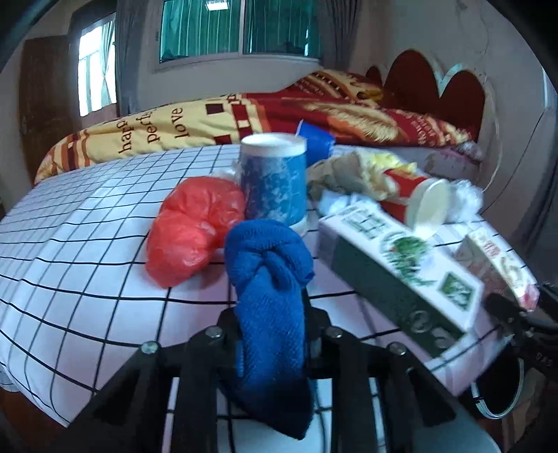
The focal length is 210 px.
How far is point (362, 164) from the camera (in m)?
0.183
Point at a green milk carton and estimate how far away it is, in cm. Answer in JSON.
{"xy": [419, 288], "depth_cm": 9.8}
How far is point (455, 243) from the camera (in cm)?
18.7
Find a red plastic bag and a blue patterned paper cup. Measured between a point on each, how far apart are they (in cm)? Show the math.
Red plastic bag: pixel (192, 224), depth ≈ 13.9 cm
Blue patterned paper cup: pixel (272, 159), depth ≈ 15.1 cm
Gap across the image ≈ 7.3 cm
Depth gap = 15.1 − 13.9 = 1.2 cm
Straight-line distance = √(gap across the image² + depth gap²) = √(7.3² + 1.2²) = 7.4 cm
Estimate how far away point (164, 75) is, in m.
1.342
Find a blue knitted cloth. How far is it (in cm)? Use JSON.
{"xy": [268, 261], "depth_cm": 10.8}
